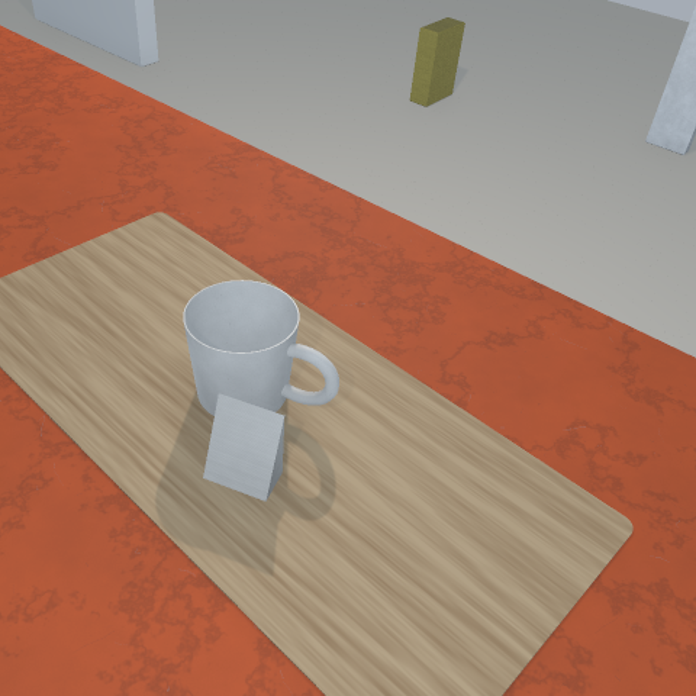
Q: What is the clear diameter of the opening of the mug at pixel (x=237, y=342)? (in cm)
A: 7.9 centimeters.
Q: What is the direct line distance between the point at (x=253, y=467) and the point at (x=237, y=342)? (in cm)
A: 12.6 centimeters.
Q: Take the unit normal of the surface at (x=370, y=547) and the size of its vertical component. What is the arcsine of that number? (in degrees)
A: 90°.
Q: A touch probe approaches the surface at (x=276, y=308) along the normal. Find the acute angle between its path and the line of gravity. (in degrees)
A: 85°.
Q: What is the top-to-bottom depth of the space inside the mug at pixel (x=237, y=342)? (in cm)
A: 6.6 centimeters.
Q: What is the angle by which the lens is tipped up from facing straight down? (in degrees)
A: 49°.
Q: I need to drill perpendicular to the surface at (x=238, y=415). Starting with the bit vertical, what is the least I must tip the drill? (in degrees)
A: 65°.
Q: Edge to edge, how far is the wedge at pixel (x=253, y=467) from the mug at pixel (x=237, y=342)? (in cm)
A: 2.3 centimeters.
